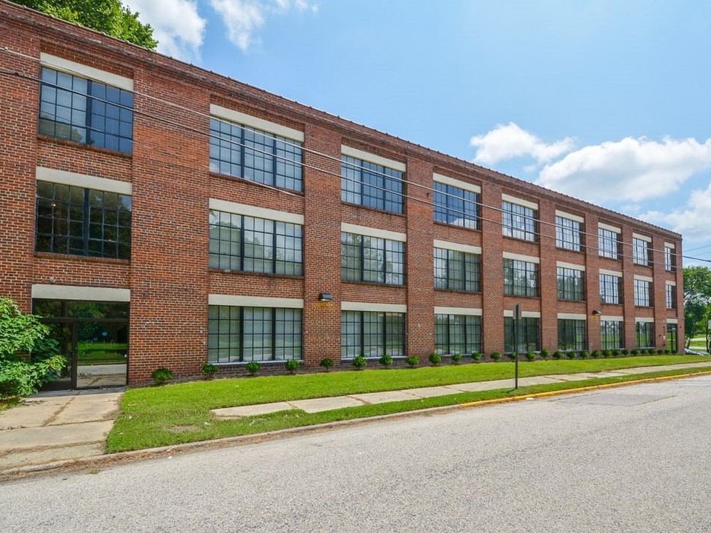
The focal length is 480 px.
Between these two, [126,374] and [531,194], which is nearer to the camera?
[126,374]

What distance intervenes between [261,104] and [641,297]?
102 ft

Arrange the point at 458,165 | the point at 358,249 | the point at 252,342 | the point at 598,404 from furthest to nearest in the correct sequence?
the point at 458,165
the point at 358,249
the point at 252,342
the point at 598,404

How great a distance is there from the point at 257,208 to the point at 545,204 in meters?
19.0

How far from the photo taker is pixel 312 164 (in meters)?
18.7

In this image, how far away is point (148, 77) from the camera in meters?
14.9

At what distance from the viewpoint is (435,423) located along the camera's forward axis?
9.52 m

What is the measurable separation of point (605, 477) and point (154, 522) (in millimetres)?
5069

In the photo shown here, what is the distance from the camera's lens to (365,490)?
5.32 meters

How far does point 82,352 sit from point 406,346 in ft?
41.2

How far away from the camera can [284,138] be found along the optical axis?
714 inches

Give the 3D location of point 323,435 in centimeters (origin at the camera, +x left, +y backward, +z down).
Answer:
(58, -850, 303)

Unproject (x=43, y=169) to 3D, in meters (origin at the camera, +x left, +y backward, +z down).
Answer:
(8.55, -13.02, -2.65)

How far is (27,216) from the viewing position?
12640 millimetres

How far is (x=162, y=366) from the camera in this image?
1434cm

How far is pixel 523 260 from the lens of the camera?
2702cm

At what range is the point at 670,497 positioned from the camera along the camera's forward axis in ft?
16.7

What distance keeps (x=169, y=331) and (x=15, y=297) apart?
4.01 metres

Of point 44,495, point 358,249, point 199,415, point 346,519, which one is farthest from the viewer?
point 358,249

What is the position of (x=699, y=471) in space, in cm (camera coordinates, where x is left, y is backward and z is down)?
(-434, -599, 258)

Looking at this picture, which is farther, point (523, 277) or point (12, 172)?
point (523, 277)

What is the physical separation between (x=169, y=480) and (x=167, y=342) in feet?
30.4

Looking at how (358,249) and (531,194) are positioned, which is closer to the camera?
(358,249)
